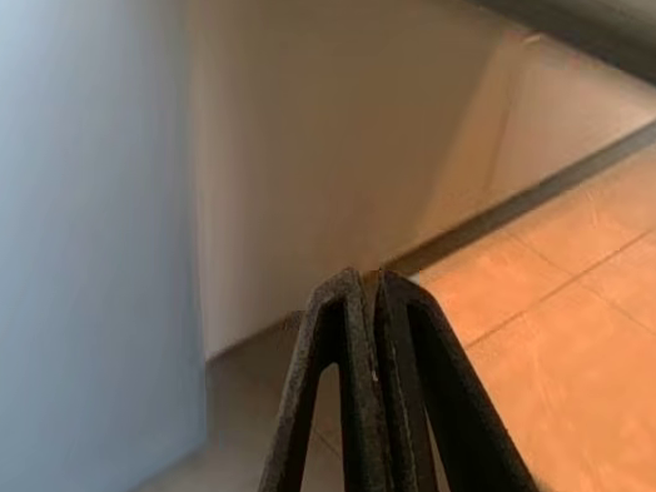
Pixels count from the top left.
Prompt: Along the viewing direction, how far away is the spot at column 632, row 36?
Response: Approximately 386 mm.

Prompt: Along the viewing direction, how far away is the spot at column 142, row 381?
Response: Approximately 953 mm.

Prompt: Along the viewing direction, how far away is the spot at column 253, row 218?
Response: Approximately 1041 mm.

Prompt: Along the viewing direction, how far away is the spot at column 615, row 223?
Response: Approximately 1568 mm.

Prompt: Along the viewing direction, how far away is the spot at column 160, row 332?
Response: Approximately 927 mm.

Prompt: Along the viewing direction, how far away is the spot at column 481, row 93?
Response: Approximately 1244 mm.

